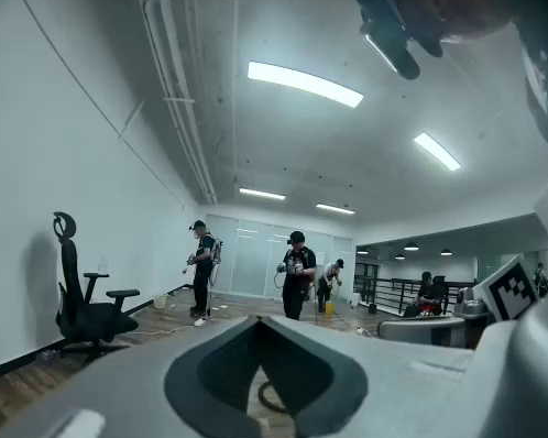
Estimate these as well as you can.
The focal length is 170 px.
Prompt: camera to the spot at pixel 273,307 distance pls
Response: 3.72 m

Prompt: camera to the spot at pixel 264,135 distance pls
Response: 3.45 m

Prompt: camera to the spot at pixel 330,313 distance pls
Response: 3.64 m

Prompt: camera to the spot at pixel 267,98 distance pls
Response: 2.52 m

Prompt: camera to the spot at pixel 161,307 distance pls
Response: 2.22 m

